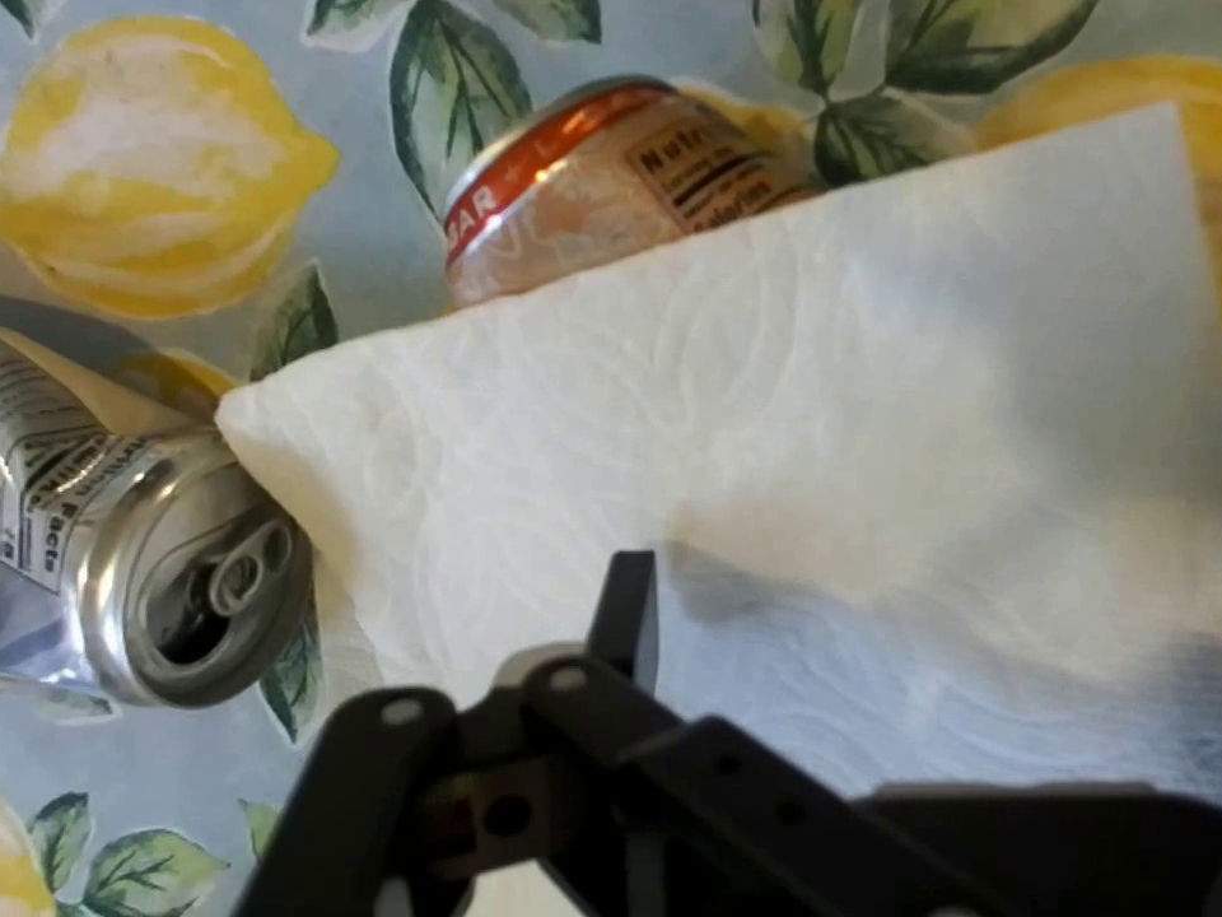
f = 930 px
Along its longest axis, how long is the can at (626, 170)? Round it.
2 in.

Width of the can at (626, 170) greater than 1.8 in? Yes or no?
No.

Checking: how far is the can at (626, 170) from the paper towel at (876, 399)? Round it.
2 in.

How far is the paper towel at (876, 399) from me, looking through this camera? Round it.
5 in.

